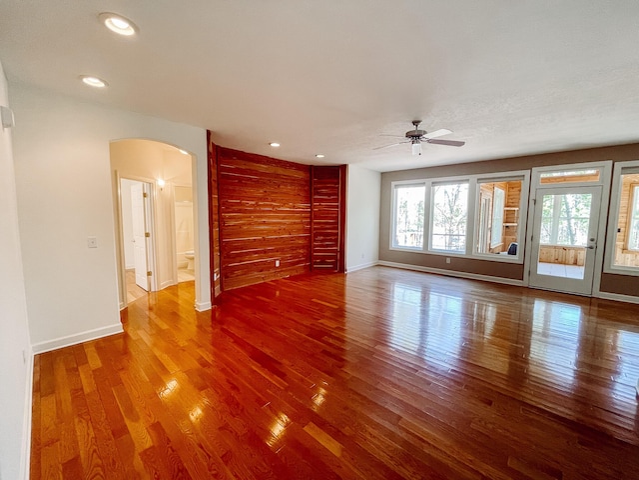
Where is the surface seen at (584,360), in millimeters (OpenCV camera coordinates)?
(2585, 1173, 2570)

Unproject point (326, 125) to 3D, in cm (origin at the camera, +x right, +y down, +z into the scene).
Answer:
(10, -150, 346)

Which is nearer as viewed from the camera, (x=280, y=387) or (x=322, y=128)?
(x=280, y=387)

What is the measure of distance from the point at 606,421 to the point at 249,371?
2.67 m

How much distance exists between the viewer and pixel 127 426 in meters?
1.75

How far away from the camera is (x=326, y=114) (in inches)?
121

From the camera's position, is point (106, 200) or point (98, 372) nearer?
point (98, 372)

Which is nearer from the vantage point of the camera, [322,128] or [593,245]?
[322,128]

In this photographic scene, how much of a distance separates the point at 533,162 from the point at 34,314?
766 cm

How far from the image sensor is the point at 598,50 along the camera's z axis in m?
1.85

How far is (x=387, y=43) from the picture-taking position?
1793 mm

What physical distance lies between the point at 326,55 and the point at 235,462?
8.89 feet

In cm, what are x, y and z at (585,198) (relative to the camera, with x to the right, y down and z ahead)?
(467, -73, 462)

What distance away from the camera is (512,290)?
16.3 ft

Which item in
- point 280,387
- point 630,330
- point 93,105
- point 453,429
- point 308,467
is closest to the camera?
point 308,467

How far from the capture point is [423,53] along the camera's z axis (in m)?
1.90

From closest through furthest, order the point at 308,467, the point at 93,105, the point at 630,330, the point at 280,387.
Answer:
the point at 308,467, the point at 280,387, the point at 93,105, the point at 630,330

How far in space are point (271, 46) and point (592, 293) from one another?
6242 mm

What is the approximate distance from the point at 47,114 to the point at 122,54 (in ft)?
4.32

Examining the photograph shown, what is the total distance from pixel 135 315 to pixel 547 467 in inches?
171

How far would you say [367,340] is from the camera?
2.95 metres

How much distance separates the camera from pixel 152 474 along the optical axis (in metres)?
1.42

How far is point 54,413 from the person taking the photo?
1.84 metres
